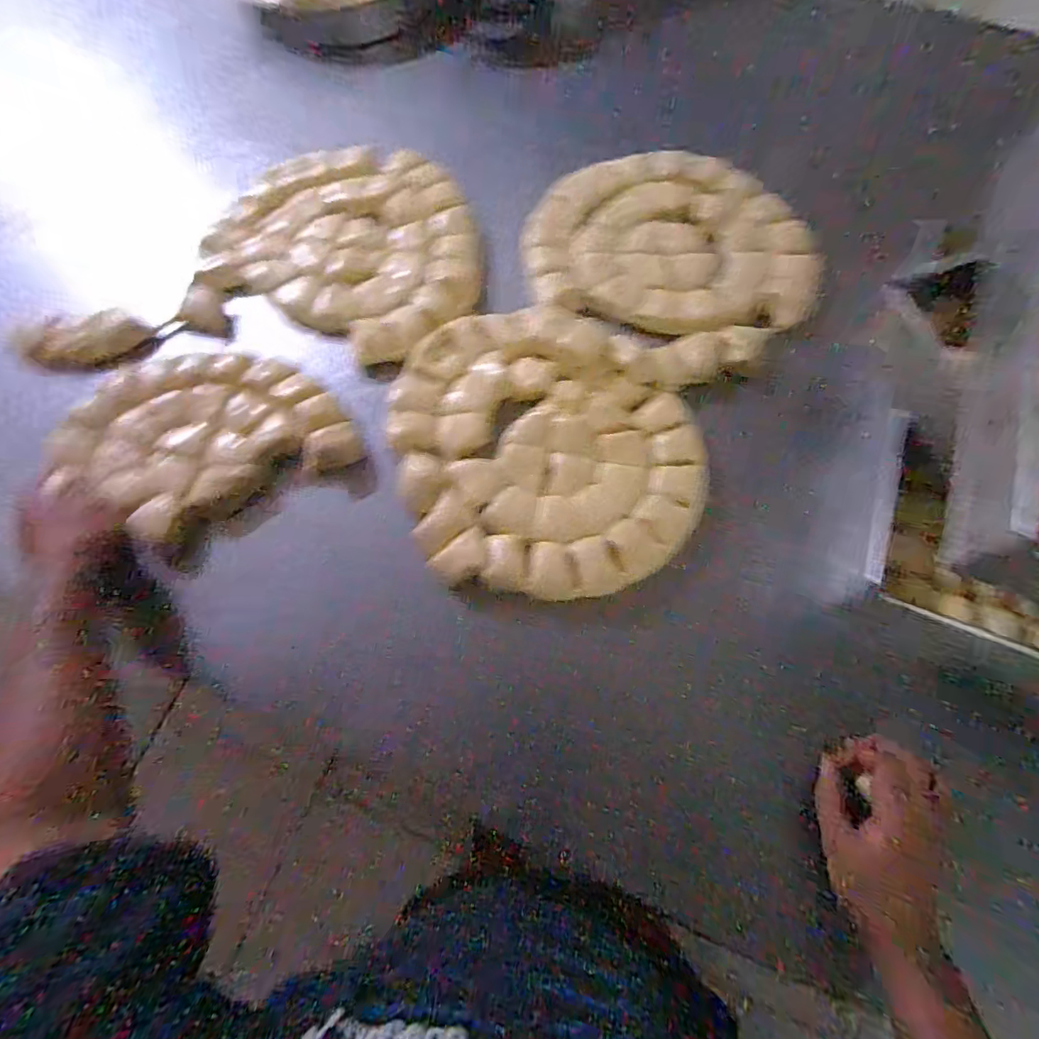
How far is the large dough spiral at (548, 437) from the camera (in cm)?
48.5
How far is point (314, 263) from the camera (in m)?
0.567
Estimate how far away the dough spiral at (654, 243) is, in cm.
57.5
